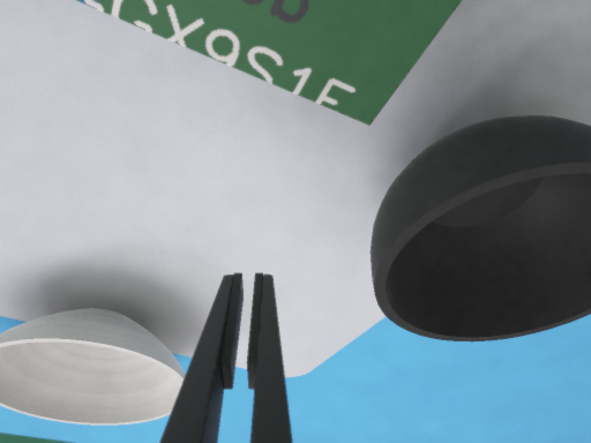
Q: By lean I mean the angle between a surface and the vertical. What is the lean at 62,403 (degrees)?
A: 33
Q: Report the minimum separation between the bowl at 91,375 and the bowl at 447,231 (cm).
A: 10.8
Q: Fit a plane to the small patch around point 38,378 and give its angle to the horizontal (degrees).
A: 48
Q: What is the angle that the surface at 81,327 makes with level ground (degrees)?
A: 56
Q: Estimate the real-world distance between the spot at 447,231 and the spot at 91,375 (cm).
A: 21.3
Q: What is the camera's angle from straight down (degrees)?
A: 47
